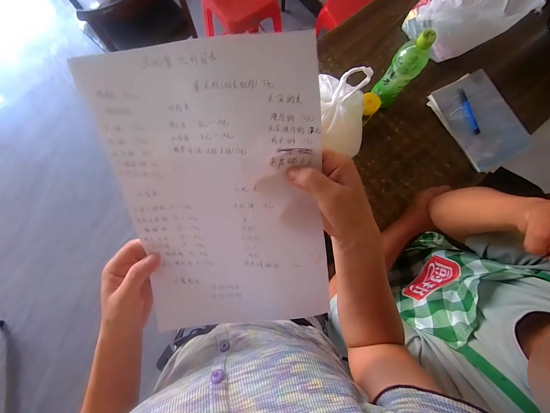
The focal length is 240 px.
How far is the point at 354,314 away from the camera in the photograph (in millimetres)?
323

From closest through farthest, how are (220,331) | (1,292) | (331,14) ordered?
(220,331) → (331,14) → (1,292)

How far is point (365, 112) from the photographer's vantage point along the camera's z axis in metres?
0.610

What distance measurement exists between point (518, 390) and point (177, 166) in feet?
1.596

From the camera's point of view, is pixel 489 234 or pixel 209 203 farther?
pixel 489 234

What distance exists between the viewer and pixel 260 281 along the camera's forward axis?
0.277 m

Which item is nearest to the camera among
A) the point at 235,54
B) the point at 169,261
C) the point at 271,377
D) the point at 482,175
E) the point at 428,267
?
the point at 235,54

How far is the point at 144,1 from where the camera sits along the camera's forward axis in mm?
905

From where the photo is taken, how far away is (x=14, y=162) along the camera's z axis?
1.500 metres

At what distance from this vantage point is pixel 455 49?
0.649 meters

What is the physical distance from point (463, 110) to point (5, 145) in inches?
94.01

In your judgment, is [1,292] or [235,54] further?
[1,292]

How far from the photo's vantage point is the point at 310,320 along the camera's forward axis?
0.436 metres

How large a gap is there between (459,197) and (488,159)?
0.354 meters

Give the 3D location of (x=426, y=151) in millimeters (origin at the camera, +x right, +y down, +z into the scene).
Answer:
(412, -148, 665)

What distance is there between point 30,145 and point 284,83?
2157 millimetres

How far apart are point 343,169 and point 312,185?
3.5 centimetres

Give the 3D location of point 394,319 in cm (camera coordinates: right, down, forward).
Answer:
(15.9, 14.9, 32.4)

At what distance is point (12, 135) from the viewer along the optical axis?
5.117ft

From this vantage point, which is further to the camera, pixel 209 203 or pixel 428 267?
pixel 428 267

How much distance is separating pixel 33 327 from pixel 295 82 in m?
1.782

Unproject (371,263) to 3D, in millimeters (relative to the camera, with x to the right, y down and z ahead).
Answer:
(109, 64, 276)

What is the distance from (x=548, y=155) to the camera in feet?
3.495
